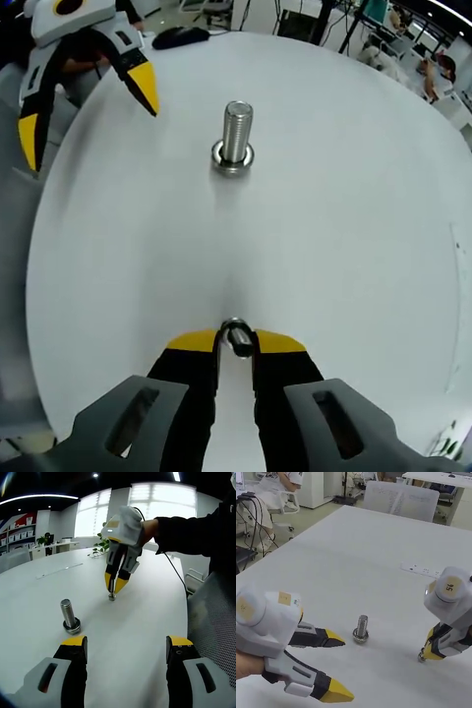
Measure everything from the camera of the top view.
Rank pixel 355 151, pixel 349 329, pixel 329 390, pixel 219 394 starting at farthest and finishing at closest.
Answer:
pixel 355 151
pixel 349 329
pixel 219 394
pixel 329 390

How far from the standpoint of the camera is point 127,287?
0.145m

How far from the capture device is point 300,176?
185 mm

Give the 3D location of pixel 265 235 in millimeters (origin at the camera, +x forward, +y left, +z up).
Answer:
(166, -23, 0)

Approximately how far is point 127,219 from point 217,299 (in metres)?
0.100

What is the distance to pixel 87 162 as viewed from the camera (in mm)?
172

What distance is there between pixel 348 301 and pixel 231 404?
0.428 ft

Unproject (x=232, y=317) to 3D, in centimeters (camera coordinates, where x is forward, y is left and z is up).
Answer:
(14.7, 0.2, -6.0)

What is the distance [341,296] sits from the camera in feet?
0.518

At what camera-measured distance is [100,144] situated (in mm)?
180

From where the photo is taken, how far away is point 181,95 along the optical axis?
0.680 feet

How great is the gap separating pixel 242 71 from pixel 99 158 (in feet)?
0.739

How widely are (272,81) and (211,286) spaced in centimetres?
27.2

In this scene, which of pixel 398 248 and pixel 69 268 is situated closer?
pixel 69 268

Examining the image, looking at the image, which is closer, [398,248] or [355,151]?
[398,248]

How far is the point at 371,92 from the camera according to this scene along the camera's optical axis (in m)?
0.265

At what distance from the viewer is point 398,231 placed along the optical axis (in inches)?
7.19

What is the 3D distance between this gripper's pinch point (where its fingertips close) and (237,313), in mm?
25

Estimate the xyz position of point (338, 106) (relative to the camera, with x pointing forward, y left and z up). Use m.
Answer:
(0.230, -0.149, 0.187)

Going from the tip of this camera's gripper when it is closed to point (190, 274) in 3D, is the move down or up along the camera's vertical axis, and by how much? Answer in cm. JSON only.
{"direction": "up", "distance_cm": 3.6}

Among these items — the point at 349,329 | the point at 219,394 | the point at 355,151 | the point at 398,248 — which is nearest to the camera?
the point at 219,394

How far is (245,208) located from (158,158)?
95mm

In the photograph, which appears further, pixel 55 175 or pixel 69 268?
pixel 55 175

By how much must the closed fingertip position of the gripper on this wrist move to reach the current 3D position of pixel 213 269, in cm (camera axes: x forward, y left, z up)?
(3.1, 1.6, 3.9)

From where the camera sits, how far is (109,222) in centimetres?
15.7

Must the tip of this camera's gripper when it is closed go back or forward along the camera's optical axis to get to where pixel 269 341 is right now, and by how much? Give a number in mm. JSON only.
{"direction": "back", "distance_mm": 34}

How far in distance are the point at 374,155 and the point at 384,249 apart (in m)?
0.122
